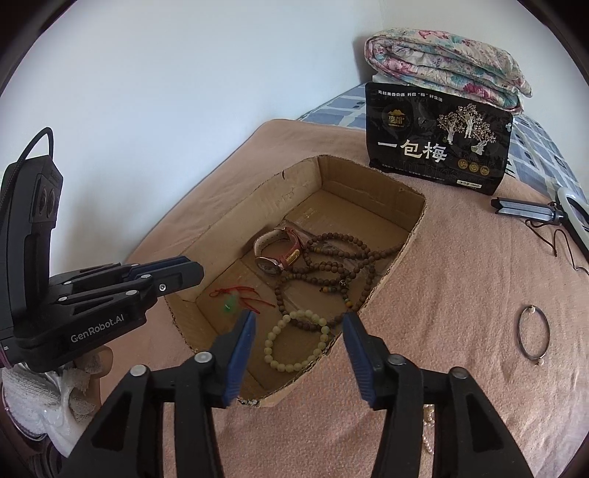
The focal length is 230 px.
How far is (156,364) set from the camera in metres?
0.22

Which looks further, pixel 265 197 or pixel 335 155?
pixel 335 155

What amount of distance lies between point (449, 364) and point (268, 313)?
193mm

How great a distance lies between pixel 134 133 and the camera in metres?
0.28

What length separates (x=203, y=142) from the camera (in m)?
0.40

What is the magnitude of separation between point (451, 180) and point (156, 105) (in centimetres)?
52.3

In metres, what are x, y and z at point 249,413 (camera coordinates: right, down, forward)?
(-0.045, 0.152, 0.175)

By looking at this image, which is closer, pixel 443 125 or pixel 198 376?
pixel 198 376

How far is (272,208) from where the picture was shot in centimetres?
28.7

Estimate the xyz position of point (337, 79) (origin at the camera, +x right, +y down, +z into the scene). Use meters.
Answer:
(0.154, -0.664, 0.657)

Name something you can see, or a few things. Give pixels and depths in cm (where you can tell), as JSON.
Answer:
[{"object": "watch", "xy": [274, 254]}, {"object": "blanket", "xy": [459, 294], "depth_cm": 19.8}, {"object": "thin ring", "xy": [533, 336]}, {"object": "box", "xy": [371, 191], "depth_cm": 26.5}]

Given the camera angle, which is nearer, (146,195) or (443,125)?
(443,125)

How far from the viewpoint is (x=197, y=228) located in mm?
333

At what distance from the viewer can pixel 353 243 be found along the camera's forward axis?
256mm

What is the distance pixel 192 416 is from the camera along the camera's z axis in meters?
0.05

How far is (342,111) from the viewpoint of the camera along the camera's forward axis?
1.847 ft

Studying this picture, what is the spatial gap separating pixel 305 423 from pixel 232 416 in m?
0.07

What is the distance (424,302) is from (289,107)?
0.60 meters
